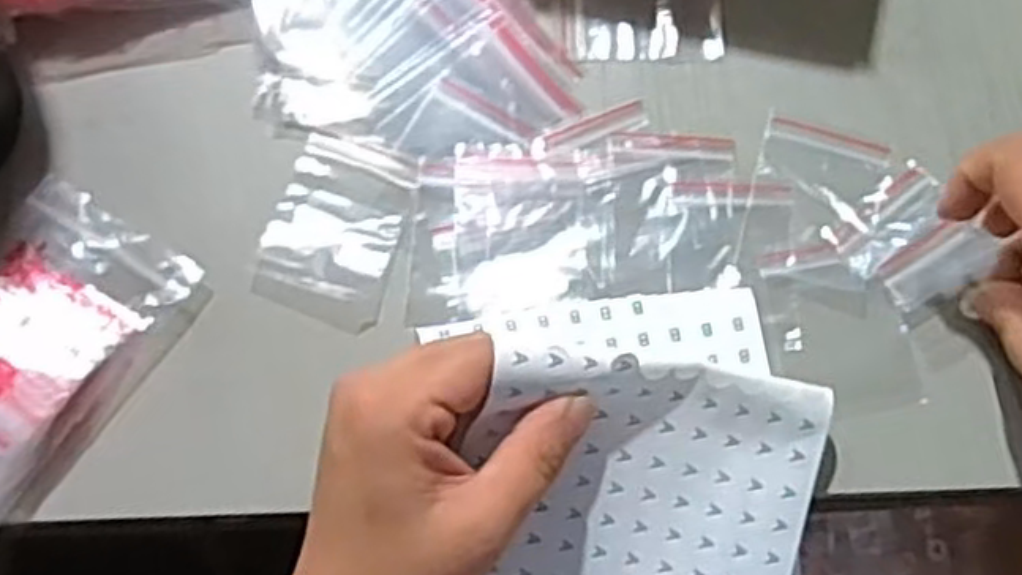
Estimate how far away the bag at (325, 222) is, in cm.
41.5
